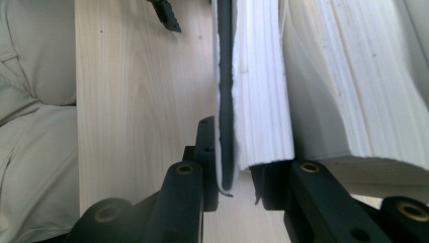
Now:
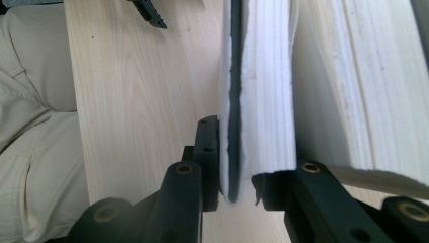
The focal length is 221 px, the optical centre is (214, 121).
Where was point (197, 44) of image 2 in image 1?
[207, 51]
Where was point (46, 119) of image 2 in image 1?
[33, 111]
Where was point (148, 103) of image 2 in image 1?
[153, 104]
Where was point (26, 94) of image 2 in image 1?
[15, 82]
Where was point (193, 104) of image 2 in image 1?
[199, 110]
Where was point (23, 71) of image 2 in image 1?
[16, 57]
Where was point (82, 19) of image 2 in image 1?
[92, 12]
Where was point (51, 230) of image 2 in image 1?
[23, 233]
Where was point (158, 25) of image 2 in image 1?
[173, 28]
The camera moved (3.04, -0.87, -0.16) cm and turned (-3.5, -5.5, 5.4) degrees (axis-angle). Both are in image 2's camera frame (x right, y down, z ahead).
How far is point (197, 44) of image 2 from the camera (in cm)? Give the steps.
Same point in image 1: (207, 51)
Lens distortion: small
Without the rotation = (207, 51) rotated by (3.5, 5.5, -5.4) degrees = (221, 36)
Disparity in x = 221 - 197 = 24 px
Pixels from centre = 221 - 214 = 7 px
Depth = (focal length * move right - pixels from centre * move ahead) / disparity = (221 * 3.04 - 7 * (-0.16)) / 24 = (671.84 - (-1.12)) / 24 = 672.96 / 24 = 28.0 cm
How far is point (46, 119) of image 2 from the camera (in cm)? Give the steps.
Same point in image 1: (33, 111)
Lens distortion: small
Without the rotation = (33, 111) rotated by (3.5, 5.5, -5.4) degrees = (65, 114)
Disparity in x = 65 - 46 = 19 px
Pixels from centre = 65 - 214 = -149 px
Depth = (focal length * move right - pixels from centre * move ahead) / disparity = (221 * 3.04 - (-149) * (-0.16)) / 19 = (671.84 - 23.84) / 19 = 648 / 19 = 34.1 cm
